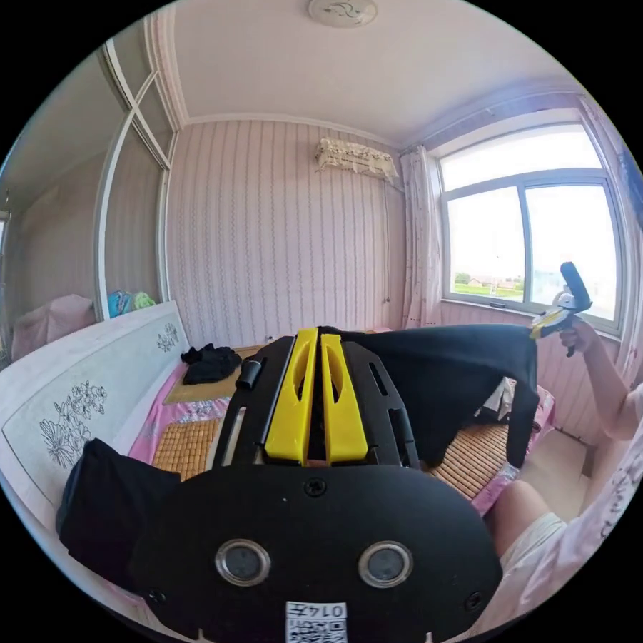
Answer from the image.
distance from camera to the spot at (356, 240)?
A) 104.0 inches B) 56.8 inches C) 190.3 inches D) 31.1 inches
A
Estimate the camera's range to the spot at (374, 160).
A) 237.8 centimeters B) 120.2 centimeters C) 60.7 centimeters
A
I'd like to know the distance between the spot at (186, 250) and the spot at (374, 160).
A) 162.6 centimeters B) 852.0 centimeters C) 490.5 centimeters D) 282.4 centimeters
D
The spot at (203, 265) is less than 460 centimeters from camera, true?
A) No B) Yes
B
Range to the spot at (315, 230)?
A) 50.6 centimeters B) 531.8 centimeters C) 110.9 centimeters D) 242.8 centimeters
D
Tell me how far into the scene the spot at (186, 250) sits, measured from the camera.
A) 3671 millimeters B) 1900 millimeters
B
